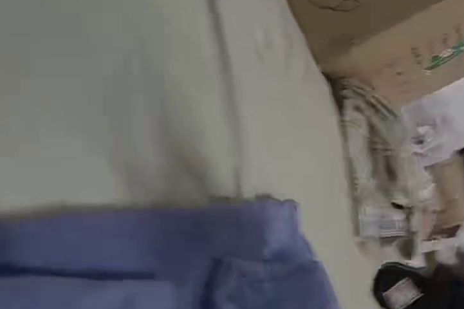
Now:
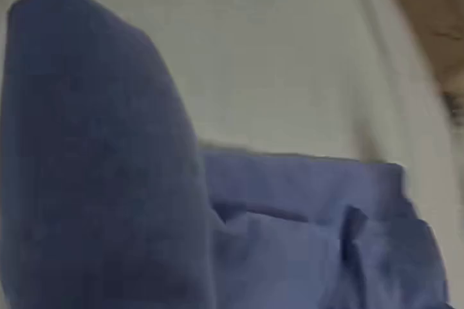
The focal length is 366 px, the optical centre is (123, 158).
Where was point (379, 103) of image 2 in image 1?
[181, 94]
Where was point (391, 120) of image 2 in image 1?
[206, 116]
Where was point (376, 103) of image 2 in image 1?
[171, 94]
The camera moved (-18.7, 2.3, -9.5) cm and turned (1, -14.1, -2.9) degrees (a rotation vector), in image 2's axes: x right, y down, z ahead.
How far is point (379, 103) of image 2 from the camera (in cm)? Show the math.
Same point in image 1: (181, 94)
Lens distortion: too large to triangulate
Depth by eye ≈ 36.6 cm
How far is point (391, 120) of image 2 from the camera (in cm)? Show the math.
Same point in image 1: (206, 116)
Lens distortion: too large to triangulate
Depth by eye ≈ 37.1 cm
